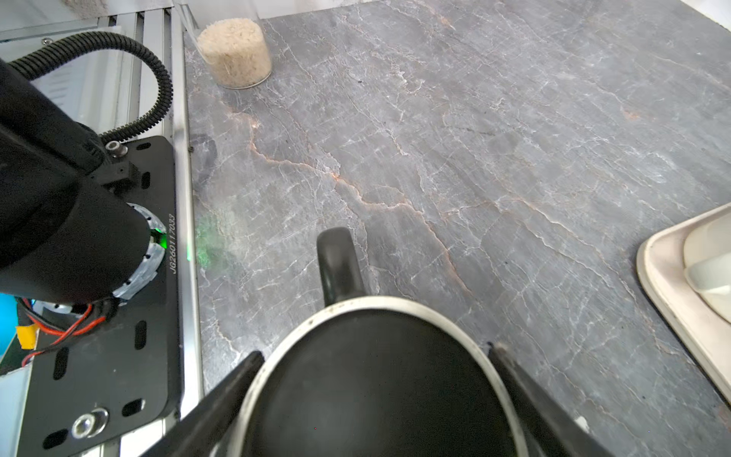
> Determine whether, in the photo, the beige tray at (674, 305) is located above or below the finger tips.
The beige tray at (674, 305) appears above the finger tips in the photo.
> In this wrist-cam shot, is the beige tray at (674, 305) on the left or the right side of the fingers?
It's right for the beige tray.
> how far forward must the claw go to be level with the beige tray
That'd be 0.072 meters.
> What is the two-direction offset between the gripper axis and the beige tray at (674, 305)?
Move 0.212 meters to the right and 0.045 meters down.
